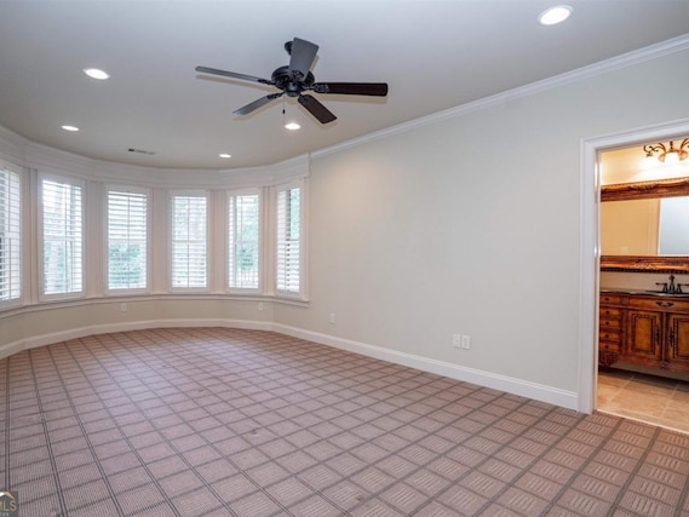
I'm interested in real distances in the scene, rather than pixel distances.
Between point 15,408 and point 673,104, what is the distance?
18.0 feet

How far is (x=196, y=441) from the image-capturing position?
2.68m

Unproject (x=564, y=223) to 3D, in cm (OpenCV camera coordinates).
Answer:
(181, -29, 335)

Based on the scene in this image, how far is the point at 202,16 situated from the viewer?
7.82 ft

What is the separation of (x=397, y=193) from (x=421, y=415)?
8.05 feet

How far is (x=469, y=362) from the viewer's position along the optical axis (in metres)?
3.97

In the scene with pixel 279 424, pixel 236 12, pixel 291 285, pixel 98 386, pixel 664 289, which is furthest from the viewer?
pixel 291 285

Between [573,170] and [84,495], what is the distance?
13.1 ft

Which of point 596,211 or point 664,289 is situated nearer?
point 596,211

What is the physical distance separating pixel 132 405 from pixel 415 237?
317cm

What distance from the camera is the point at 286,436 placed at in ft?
9.11

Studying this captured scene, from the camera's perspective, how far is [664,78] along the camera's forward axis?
2.89 m

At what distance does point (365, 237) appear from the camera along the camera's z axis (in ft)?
16.3

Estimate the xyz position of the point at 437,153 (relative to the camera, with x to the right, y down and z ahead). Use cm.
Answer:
(97, -110, 421)

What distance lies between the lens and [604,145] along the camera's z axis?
316 centimetres

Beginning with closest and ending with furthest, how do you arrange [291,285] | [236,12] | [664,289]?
[236,12], [664,289], [291,285]

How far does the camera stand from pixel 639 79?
299 cm

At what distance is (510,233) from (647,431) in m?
1.78

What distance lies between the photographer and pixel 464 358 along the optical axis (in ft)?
13.1

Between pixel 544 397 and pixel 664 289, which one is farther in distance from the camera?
pixel 664 289

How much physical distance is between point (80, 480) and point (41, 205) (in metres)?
4.40

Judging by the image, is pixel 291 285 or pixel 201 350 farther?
pixel 291 285

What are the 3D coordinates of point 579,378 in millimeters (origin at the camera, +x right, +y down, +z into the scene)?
(1886, 965, 3279)
